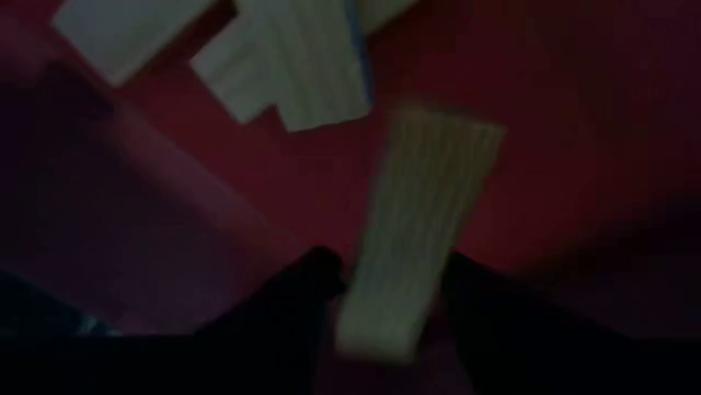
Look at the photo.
1. What is the distance between the spot at (207,143) and the wooden bar at (422,224), measured point to point in m?
0.096
2. i need the depth for the wooden bar at (422,224)
Measure in m.
0.094
3. Quick one: depth of the spot at (436,248) in m?
0.096
4. What's the z-distance of the spot at (423,149) from the camera in m?
0.088
5. Who's closer to the camera, the spot at (552,98) or the spot at (291,168)?
spot at (552,98)
6. Check: the pink tray at (570,131) nearer than 0.06 metres to camera?
No.
7. Work out how far the spot at (207,143) is from the camera's viewpoint. Measure in m.
0.144
8. At what distance from the camera does the spot at (574,156) appear in m?
0.119
